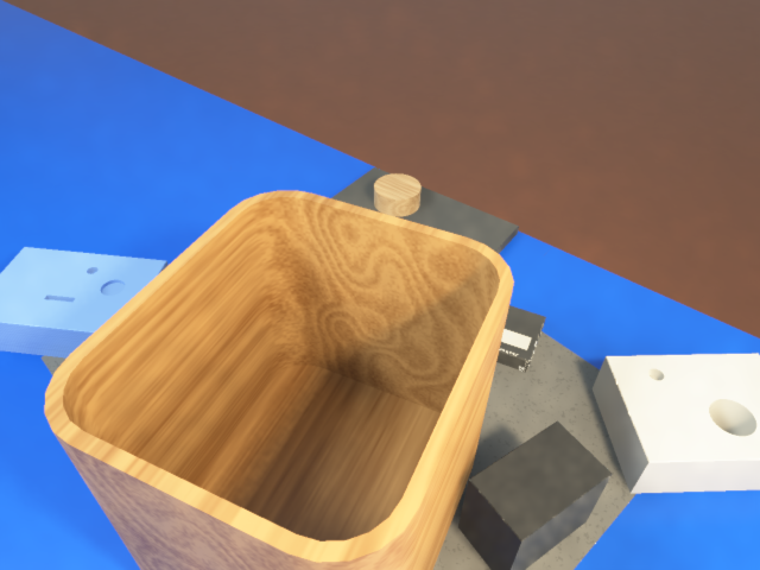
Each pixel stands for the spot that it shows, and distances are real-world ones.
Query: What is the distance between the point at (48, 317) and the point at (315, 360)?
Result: 0.20 m
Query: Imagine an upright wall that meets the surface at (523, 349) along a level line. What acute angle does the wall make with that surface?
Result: 90°
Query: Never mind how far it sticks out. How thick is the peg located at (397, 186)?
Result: 0.04 m
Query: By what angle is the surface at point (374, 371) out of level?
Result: 90°
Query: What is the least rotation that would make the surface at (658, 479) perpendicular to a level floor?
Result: 0°
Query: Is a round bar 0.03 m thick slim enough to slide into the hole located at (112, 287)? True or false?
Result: false
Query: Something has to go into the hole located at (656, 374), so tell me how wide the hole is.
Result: 0.01 m
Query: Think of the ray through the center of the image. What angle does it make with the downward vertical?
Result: 47°
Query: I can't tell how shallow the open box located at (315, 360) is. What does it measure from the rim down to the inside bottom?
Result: 0.15 m
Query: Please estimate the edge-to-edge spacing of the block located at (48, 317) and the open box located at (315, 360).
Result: 0.10 m
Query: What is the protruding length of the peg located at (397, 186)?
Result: 0.02 m
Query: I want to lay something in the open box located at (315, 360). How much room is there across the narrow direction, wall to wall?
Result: 0.14 m
